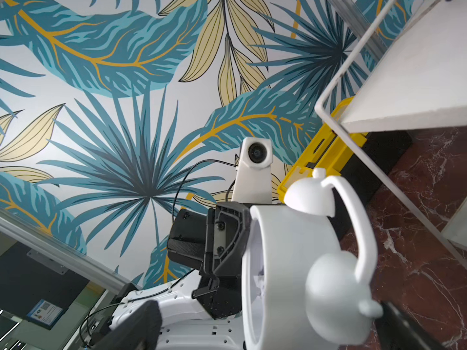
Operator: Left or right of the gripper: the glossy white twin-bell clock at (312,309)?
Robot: Right.
